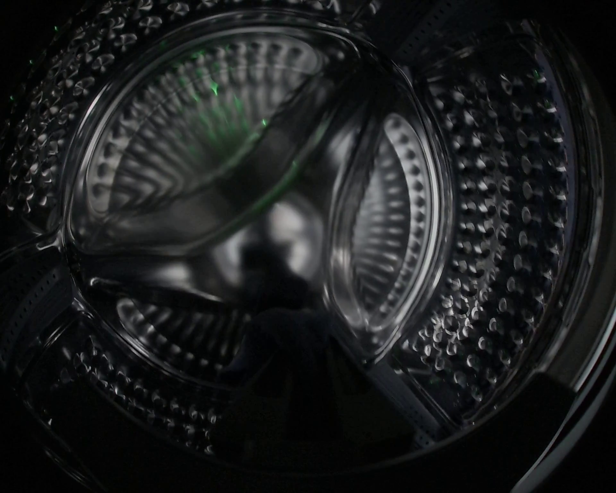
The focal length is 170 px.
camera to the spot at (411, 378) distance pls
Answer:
18.0cm
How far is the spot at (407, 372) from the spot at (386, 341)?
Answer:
6.0cm
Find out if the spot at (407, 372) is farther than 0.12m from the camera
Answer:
yes
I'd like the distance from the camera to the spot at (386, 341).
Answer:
22.5cm
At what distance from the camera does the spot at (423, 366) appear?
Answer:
18.0cm
